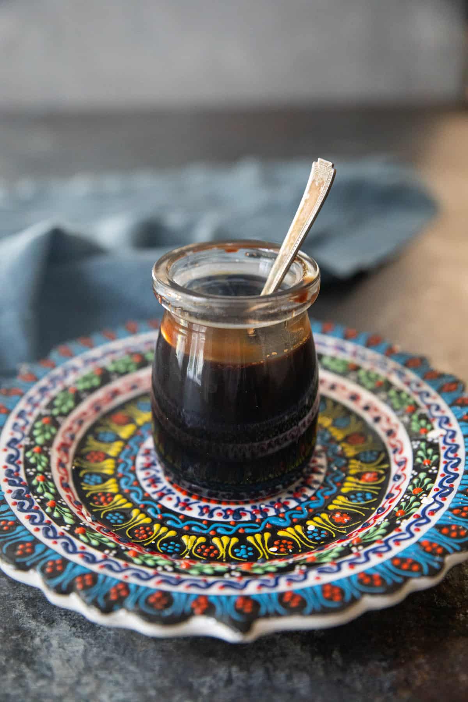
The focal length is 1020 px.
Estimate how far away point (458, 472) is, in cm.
34.9
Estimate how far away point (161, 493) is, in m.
0.365
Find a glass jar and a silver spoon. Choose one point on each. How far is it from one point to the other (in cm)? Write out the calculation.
Glass jar: pixel (234, 369), depth ≈ 34.1 cm
Silver spoon: pixel (302, 222), depth ≈ 34.9 cm
Gap across the image ≈ 5.6 cm
Depth gap = 34.9 - 34.1 = 0.8 cm
Straight-line distance = sqrt(gap across the image^2 + depth gap^2) = sqrt(5.6^2 + 0.8^2) = 5.7 cm
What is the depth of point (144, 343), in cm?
44.5
